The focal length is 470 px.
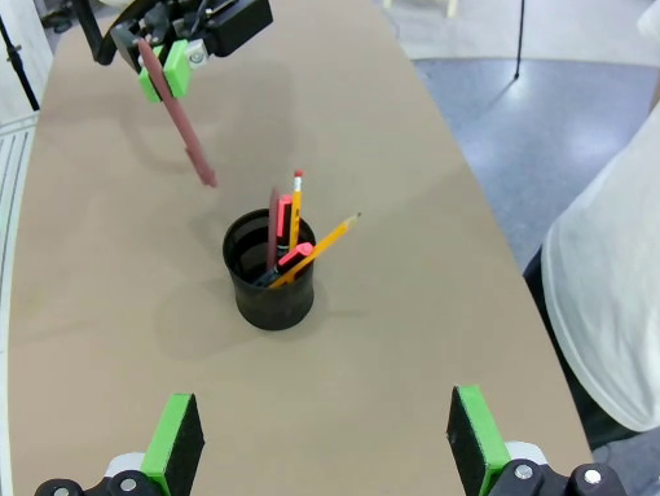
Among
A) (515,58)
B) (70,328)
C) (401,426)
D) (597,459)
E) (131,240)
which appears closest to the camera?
(401,426)

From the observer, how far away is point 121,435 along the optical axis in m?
0.404

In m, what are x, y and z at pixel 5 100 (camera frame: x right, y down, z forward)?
(-1.415, -0.669, 1.655)

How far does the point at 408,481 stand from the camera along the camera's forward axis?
0.400 m

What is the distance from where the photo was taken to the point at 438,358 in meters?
0.467

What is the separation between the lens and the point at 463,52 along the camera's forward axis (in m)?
2.318

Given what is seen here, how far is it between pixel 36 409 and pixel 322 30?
0.712 meters

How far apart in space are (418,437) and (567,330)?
1.051ft

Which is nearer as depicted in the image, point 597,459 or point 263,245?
point 263,245

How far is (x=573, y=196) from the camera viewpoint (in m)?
1.839

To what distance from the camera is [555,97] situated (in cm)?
219.4

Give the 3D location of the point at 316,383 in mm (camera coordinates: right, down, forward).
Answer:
(-13, 132, 447)

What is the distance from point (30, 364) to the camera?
1.416ft

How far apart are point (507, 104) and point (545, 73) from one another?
1.482 ft

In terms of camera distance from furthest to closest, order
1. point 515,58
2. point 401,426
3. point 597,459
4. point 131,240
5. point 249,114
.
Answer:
point 515,58
point 597,459
point 249,114
point 131,240
point 401,426

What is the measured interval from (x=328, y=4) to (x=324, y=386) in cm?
69.3

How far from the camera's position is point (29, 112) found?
179.2 cm

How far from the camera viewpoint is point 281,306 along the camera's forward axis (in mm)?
433

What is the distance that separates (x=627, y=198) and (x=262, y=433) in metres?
0.484

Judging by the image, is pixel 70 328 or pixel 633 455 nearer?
pixel 70 328

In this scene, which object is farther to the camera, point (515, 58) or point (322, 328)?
point (515, 58)

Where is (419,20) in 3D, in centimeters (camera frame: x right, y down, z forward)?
(51.9, -130.7, 245.7)

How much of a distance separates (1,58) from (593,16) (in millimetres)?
3649
